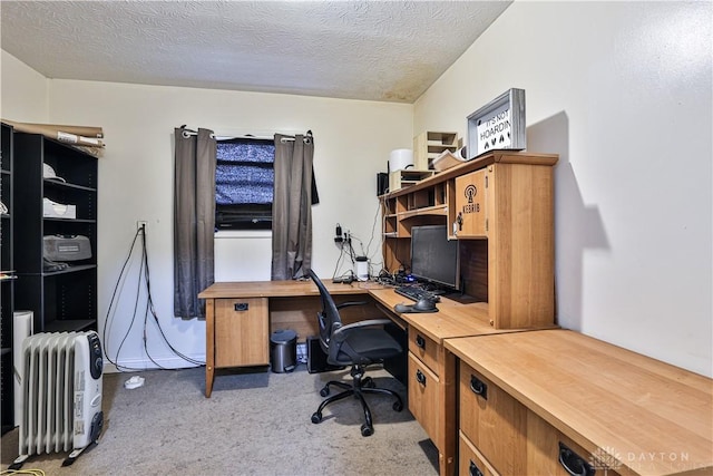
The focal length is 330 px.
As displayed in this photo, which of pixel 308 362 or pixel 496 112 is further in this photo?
pixel 308 362

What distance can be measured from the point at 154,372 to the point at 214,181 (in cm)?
180

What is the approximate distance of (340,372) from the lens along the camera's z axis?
293 centimetres

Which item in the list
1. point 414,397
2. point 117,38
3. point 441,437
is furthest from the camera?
point 117,38

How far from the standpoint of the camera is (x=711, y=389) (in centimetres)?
97

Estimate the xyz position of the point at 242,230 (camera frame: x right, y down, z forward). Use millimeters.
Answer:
(-1093, -75, 3203)

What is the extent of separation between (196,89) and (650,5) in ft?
10.6

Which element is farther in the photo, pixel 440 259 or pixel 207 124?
pixel 207 124

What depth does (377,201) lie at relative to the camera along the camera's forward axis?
11.4 ft

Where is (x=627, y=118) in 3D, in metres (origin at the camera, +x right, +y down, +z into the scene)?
(1.07, -0.47, 1.32)

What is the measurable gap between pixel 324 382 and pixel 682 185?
251 cm

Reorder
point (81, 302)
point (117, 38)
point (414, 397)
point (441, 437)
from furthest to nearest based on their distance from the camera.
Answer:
point (81, 302) > point (117, 38) > point (414, 397) > point (441, 437)

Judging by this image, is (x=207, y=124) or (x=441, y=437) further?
(x=207, y=124)

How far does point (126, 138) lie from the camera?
3.04m

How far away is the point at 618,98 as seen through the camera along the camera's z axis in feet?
4.44

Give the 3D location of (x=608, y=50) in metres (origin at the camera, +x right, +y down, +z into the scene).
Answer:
(1.05, -0.78, 1.39)

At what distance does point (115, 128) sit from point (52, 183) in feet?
2.59

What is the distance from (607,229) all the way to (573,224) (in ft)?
0.56

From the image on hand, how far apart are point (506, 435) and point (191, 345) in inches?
114

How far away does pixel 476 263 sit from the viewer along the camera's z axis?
87.7 inches

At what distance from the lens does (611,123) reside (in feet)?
4.55

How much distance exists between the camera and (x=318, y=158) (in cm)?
335

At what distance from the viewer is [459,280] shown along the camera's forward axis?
218 centimetres
